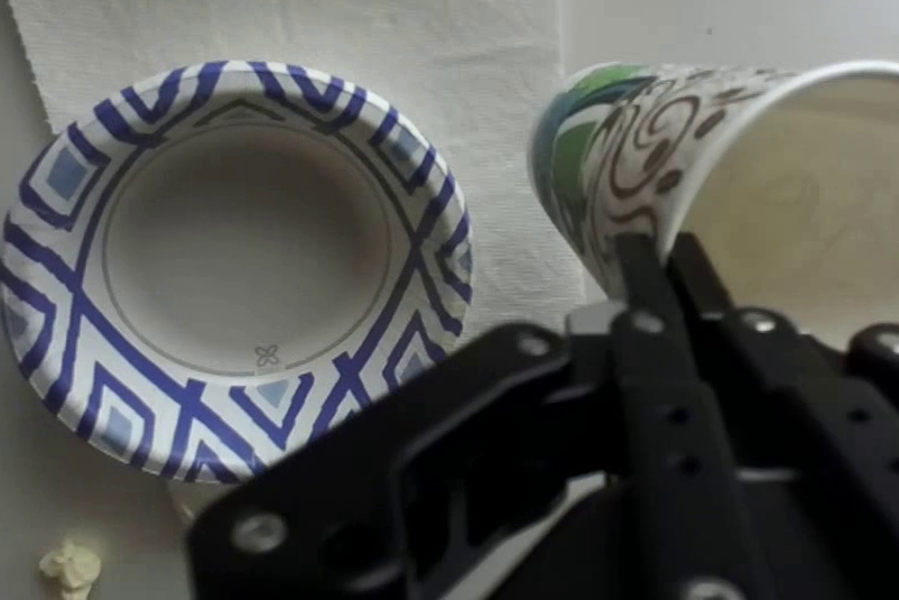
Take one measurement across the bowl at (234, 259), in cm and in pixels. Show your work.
Physical span ~ 14.5 cm
Edges: (28, 381), (422, 136)
Span in pixels = sqrt((422 - 28)**2 + (381 - 136)**2) = 464 px
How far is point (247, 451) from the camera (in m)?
0.293
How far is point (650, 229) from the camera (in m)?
0.166
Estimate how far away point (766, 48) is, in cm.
35.0
